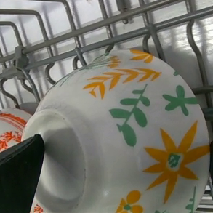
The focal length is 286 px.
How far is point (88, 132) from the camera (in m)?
0.12
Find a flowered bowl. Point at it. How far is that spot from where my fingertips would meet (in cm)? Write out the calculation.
Where the fingertips would meet: at (126, 145), depth ~ 14.9 cm
Flowered bowl: at (153, 124), depth ~ 12.4 cm
Ahead = object depth - fingertip depth = 12.4 - 14.9 = -2.5 cm
Right of the fingertips ~ 1.3 cm
Down from the fingertips ~ -1.2 cm
Straight-line distance = sqrt(ahead**2 + right**2 + down**2) = sqrt((-2.5)**2 + 1.3**2 + (-1.2)**2) = 3.1 cm
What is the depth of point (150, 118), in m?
0.12
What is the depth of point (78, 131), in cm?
12.1
